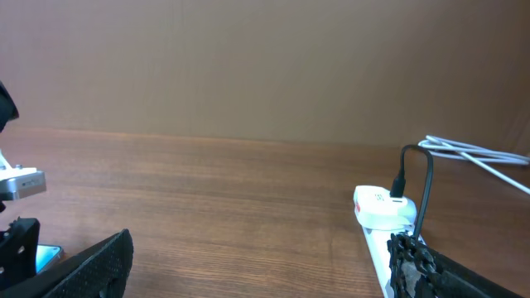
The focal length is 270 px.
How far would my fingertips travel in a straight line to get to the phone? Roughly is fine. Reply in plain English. Measured from the fingertips, the phone is 34 cm away.
